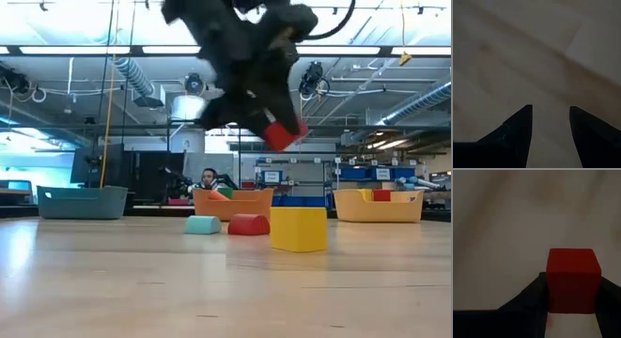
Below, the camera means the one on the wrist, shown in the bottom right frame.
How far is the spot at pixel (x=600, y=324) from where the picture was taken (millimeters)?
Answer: 82 mm
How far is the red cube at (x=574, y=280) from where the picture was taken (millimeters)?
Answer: 81 mm
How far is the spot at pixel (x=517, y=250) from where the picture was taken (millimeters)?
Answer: 207 mm
